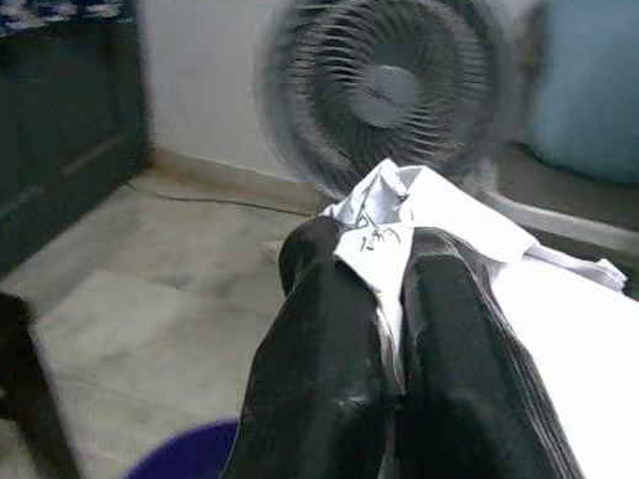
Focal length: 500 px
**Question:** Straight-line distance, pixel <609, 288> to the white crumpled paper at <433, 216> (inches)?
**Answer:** It's about 1.8 inches.

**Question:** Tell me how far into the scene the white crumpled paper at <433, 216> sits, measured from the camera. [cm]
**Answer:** 9.2 centimeters.

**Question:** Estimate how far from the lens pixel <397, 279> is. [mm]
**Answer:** Estimated at 72 millimeters.

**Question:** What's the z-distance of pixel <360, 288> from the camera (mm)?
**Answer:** About 66 millimeters.

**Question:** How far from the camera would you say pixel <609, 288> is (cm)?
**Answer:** Roughly 10.6 centimeters from the viewpoint.

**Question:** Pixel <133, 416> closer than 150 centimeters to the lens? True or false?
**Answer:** True

